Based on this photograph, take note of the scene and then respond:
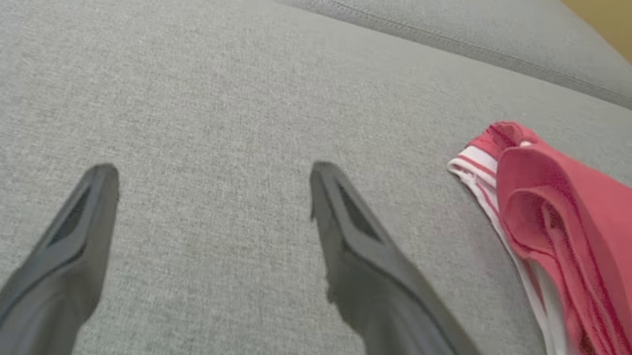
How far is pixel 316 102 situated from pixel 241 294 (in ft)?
0.451

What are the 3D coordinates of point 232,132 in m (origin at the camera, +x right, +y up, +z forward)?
(-0.040, 0.022, 0.233)

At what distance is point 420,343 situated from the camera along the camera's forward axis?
0.236ft

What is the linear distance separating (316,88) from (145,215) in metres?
0.147

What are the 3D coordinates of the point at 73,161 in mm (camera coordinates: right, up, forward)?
(-98, 6, 183)

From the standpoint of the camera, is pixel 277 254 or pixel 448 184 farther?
pixel 448 184

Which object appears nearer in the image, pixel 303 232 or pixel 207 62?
pixel 303 232

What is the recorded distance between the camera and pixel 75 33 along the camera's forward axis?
24.8 cm

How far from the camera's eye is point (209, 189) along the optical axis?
0.659 ft

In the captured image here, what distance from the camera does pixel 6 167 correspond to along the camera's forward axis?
0.168 meters

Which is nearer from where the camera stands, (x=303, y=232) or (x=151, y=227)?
(x=151, y=227)

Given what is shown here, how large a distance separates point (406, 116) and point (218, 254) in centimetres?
16.5

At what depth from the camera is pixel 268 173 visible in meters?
0.222

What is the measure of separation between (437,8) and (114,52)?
0.502 meters

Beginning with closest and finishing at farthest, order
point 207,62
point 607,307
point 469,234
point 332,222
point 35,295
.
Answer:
1. point 35,295
2. point 332,222
3. point 607,307
4. point 469,234
5. point 207,62

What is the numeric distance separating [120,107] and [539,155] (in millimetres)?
188

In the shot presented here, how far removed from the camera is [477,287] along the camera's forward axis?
22.3 cm

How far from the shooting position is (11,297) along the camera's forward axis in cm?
6.4

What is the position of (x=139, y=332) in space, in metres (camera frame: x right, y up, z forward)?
(-0.056, -0.050, 0.150)

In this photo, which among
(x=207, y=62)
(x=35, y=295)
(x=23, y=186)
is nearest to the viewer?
(x=35, y=295)

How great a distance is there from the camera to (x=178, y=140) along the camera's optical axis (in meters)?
0.214

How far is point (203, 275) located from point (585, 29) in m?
0.842

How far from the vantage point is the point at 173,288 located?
0.540 ft
